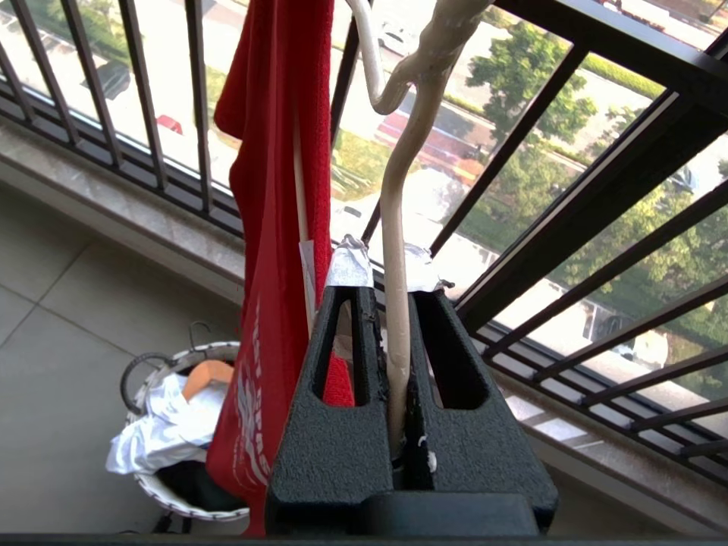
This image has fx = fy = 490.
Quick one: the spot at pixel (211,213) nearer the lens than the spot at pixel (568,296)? No.
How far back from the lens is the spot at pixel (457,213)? 753 mm.
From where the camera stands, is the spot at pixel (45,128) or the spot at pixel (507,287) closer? The spot at pixel (507,287).
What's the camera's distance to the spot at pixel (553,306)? 833 mm.
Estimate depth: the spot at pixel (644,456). 1020 mm.
